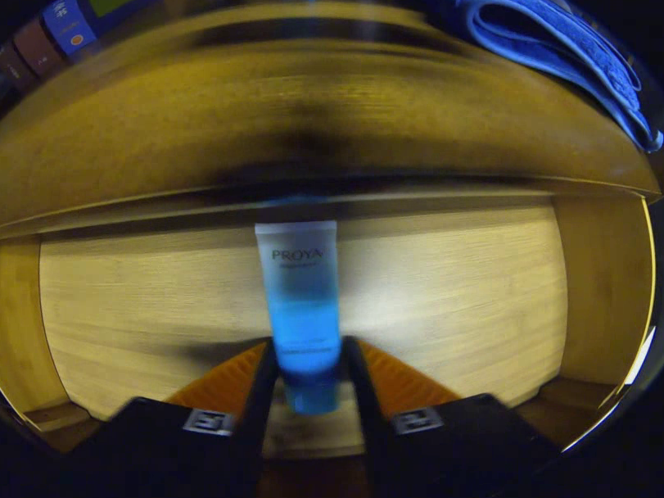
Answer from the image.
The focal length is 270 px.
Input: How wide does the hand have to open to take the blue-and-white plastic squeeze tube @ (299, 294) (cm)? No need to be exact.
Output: 3
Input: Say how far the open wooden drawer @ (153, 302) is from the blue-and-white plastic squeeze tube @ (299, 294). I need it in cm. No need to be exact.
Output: 11
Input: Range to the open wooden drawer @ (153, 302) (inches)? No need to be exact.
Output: 6
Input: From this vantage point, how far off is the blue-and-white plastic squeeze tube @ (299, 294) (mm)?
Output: 118
